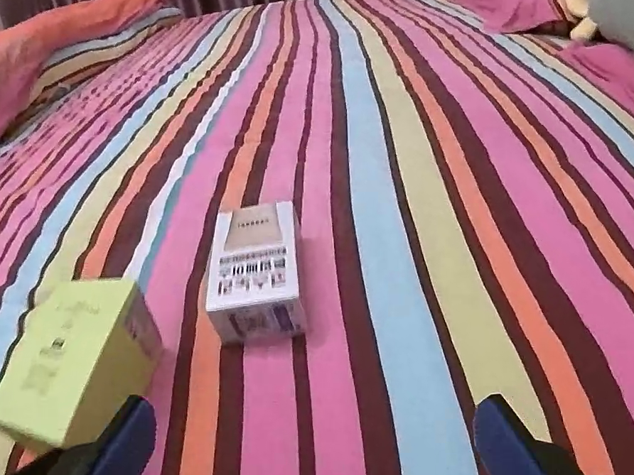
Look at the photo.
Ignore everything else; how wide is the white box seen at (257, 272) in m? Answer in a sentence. The width of the white box seen at (257, 272) is 0.048 metres.
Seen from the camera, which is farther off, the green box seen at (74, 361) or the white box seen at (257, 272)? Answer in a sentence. Comparing the green box seen at (74, 361) with the white box seen at (257, 272), the object at greater depth is the white box.
